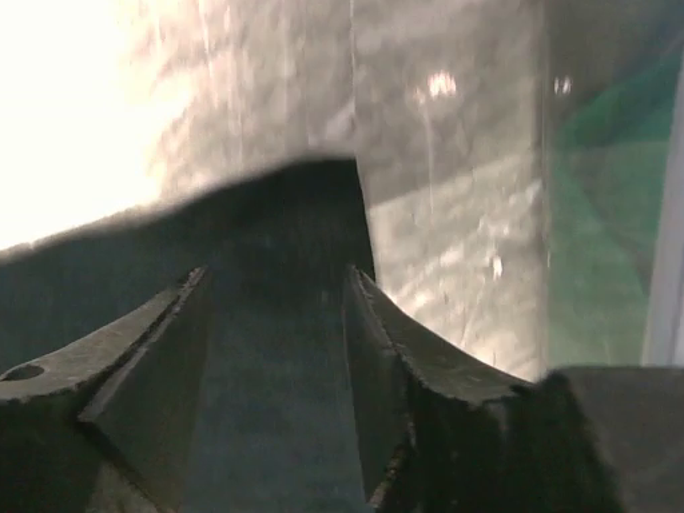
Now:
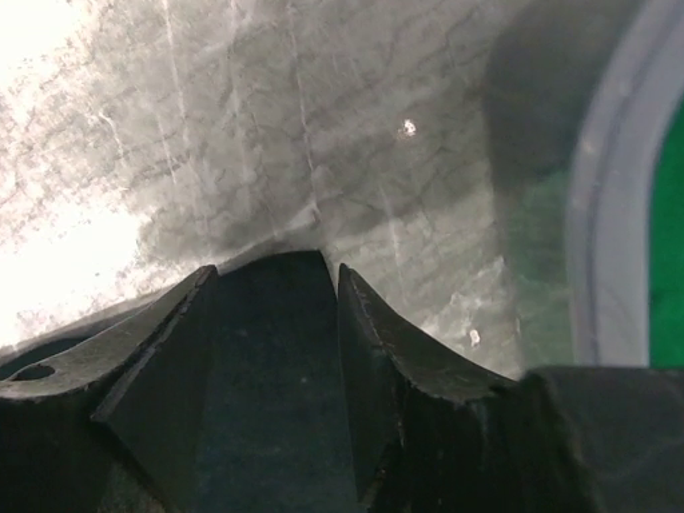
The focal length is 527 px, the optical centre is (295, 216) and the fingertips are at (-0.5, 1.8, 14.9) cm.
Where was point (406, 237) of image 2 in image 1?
[442, 153]
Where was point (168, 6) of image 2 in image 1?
out of view
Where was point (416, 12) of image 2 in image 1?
out of view
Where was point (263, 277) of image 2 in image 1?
[293, 185]
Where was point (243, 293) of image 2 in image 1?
[272, 200]
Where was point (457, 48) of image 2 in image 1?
out of view
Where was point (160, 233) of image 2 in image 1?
[191, 127]
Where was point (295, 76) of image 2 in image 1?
out of view
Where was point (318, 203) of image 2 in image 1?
[357, 108]
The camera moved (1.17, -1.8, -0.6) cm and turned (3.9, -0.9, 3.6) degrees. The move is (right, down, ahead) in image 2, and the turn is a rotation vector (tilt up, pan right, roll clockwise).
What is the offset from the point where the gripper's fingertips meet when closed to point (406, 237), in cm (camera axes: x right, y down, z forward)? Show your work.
In image 1: (442, 153)
Lens distortion: small
Without the rotation = (442, 153) rotated by (-3.9, 0.9, -3.6) degrees = (447, 180)
Parallax in y = 180 - 237 = -57 px
Pixels from centre = 180 - 216 = -36 px
Depth = (focal length · move down - pixels from centre · move ahead) / parallax = (527 · (-1.8) - (-36) · (-0.6)) / (-57) = (-948.6 - 21.6) / (-57) = -970.2 / (-57) = 17.0 cm
Right of the camera = (x - centre x) · depth / focal length = (406 - 295) · 17.0 / 527 = 3.6 cm
Down from the camera = (y - centre y) · depth / focal length = (237 - 216) · 17.0 / 527 = 0.7 cm
From the fingertips = (right, down, depth) - fingertips = (3.6, 0.7, 17.0) - (-0.5, 1.8, 14.9) = (4.1, -1.1, 2.1) cm
Is that point where the fingertips would close? no
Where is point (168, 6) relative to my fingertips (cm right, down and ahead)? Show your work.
In image 1: out of view, so can't triangulate
Depth by eye ≈ 12.9 cm
Right of the camera = (x - centre x) · depth / focal length = (168 - 295) · 12.9 / 527 = -3.1 cm
Down from the camera = (y - centre y) · depth / focal length = (6 - 216) · 12.9 / 527 = -5.1 cm
From the fingertips = (right, down, depth) - fingertips = (-3.1, -5.1, 12.9) - (-0.5, 1.8, 14.9) = (-2.6, -6.9, -2.0) cm
Is that point where the fingertips would close? no
